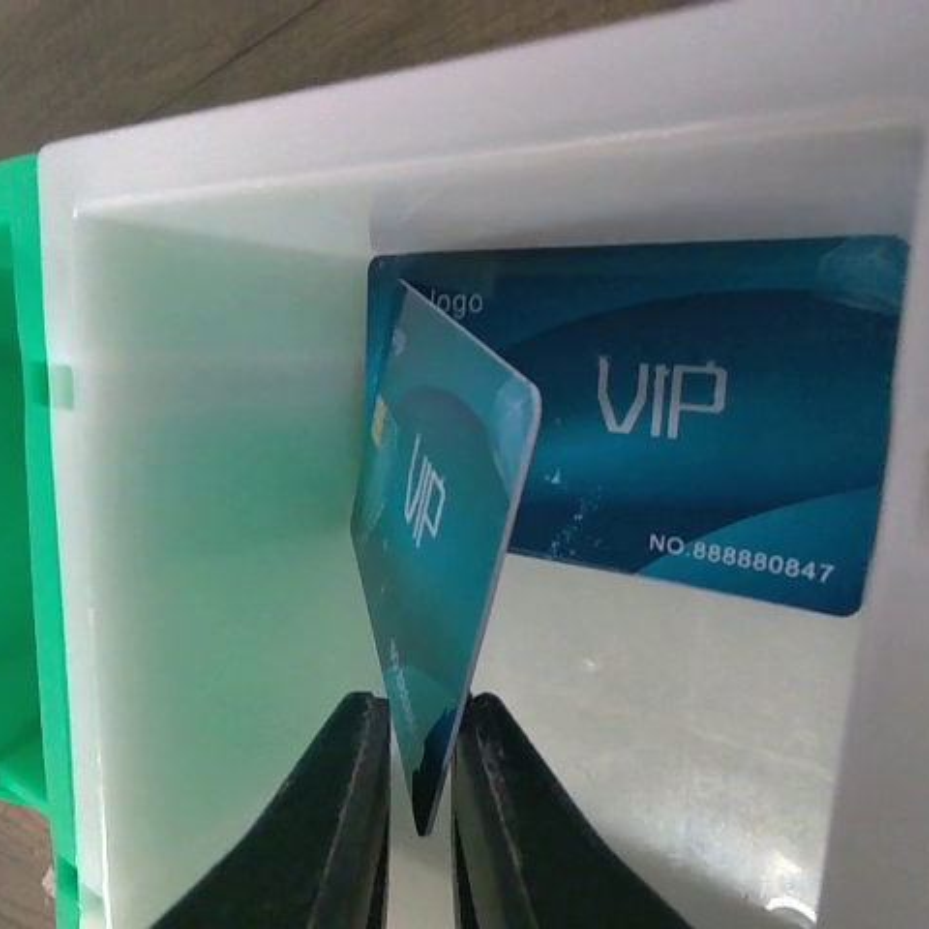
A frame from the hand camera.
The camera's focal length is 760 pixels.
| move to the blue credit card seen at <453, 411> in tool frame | right by 4 mm, up by 34 mm, forward by 26 mm |
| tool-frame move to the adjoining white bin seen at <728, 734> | right by 57 mm, down by 33 mm, forward by 34 mm |
